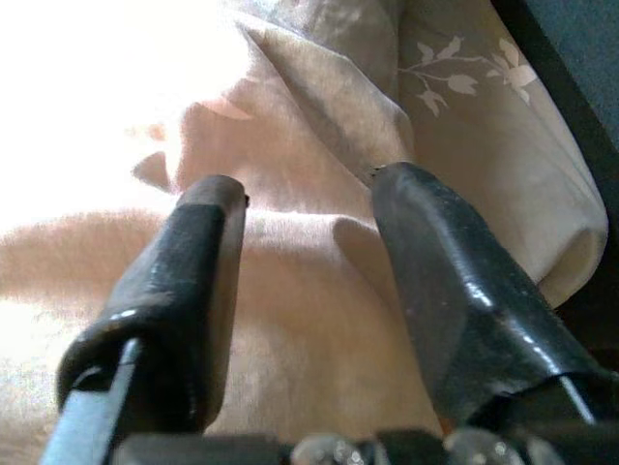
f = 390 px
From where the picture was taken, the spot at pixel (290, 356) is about 4.0 inches away.
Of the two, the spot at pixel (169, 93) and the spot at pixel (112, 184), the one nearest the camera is the spot at pixel (112, 184).
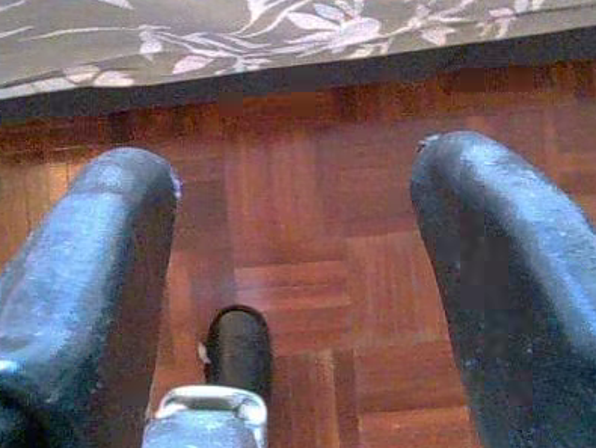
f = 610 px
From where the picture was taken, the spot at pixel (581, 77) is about 27.7 inches away.
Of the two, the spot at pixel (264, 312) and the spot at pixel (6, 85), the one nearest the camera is the spot at pixel (6, 85).
